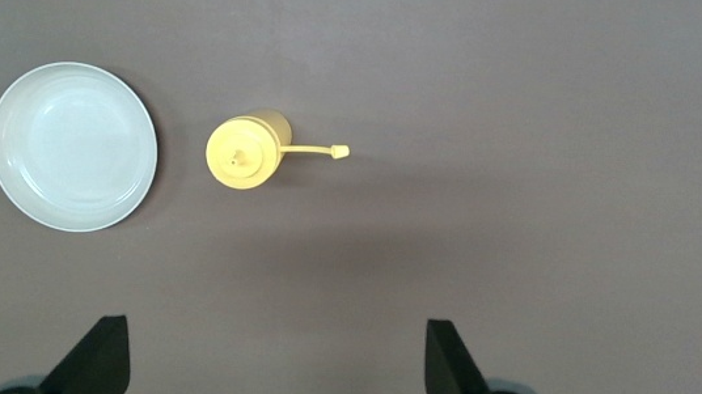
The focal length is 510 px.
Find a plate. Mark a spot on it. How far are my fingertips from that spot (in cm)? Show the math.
Where the fingertips would meet: at (281, 331), depth: about 16.4 cm
Plate: at (71, 132), depth: about 60.4 cm
Ahead = object depth - fingertip depth = 60.4 - 16.4 = 44.0 cm
Right of the fingertips: about -28.0 cm
Down from the fingertips: about -7.7 cm
Distance = sqrt(ahead^2 + right^2 + down^2) = sqrt(44.0^2 + (-28.0)^2 + (-7.7)^2) = 52.7 cm
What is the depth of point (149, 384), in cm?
64.6
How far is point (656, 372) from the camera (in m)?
0.625
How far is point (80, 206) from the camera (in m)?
0.611
